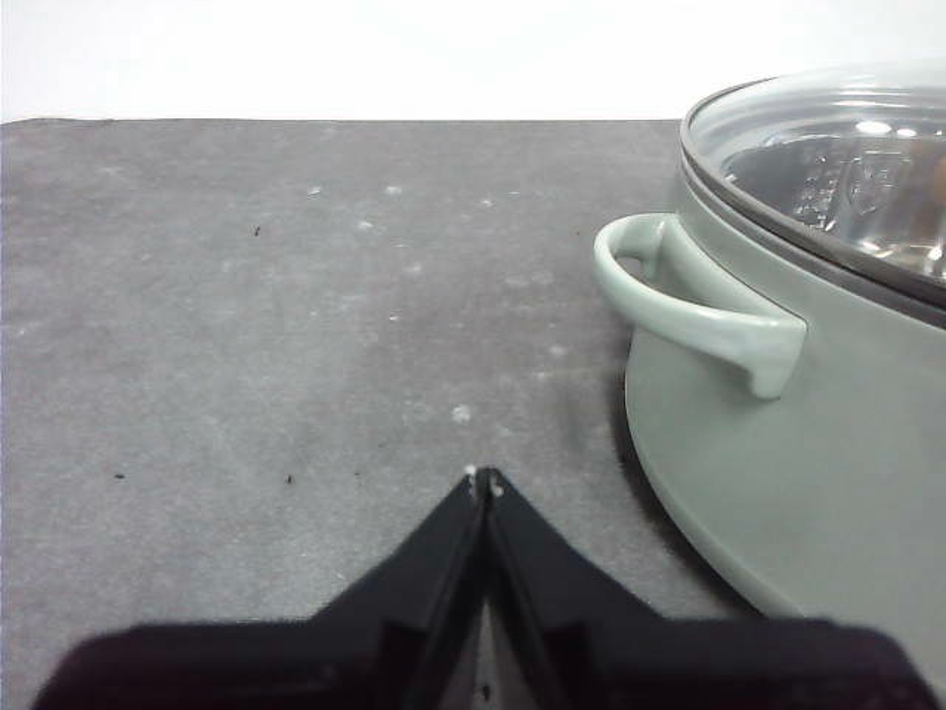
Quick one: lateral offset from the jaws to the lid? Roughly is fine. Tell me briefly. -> Roughly 16 cm to the right.
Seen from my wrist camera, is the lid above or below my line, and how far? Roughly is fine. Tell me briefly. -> I'd say 5 cm up.
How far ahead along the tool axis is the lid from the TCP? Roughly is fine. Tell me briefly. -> That'd be 20 cm.
